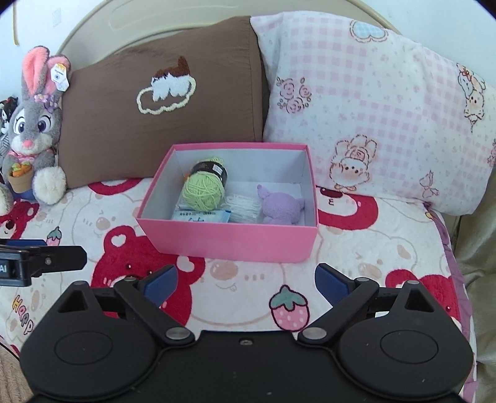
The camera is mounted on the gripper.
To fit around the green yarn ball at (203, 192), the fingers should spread 2.9 inches.
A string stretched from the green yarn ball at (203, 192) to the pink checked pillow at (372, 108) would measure 14.5 inches.
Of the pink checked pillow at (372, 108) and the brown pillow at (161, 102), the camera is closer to the pink checked pillow.
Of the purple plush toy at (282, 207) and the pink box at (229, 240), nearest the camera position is the pink box.
